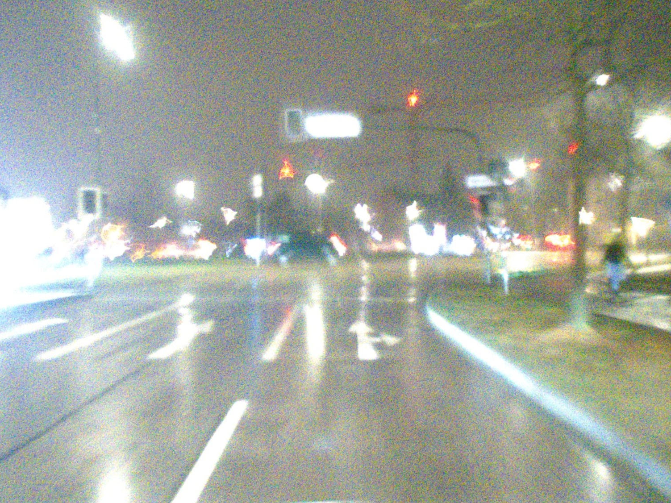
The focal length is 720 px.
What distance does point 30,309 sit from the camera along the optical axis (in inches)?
645

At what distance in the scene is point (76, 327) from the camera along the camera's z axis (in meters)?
13.6

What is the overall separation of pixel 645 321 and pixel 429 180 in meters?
14.3

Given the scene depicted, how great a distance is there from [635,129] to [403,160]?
44.3 feet

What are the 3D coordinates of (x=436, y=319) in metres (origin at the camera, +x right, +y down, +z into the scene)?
(2.08, 1.33, 14.74)

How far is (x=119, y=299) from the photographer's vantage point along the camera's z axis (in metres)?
20.3

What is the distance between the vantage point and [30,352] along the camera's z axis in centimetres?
1035

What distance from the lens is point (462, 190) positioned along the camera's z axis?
85.8 feet

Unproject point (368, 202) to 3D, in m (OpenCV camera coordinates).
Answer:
(1.21, -1.69, 26.16)

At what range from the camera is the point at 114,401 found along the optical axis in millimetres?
7113

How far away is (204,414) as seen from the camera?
22.0ft

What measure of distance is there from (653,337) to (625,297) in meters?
7.84

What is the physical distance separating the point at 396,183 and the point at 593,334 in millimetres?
16549

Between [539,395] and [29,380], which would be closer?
[539,395]

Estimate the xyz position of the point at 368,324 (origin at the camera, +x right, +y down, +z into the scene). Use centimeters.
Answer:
(65, 135, 1391)

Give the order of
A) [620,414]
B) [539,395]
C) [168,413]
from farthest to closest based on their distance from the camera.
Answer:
[539,395], [168,413], [620,414]

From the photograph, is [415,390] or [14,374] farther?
[14,374]

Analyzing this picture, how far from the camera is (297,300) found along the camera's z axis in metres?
19.6

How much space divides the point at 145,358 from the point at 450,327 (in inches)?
228

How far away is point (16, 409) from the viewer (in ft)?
23.0

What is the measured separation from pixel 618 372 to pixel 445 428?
99.7 inches

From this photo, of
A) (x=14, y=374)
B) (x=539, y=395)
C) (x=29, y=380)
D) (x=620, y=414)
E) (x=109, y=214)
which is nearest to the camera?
(x=620, y=414)

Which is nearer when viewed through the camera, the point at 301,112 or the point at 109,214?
the point at 109,214
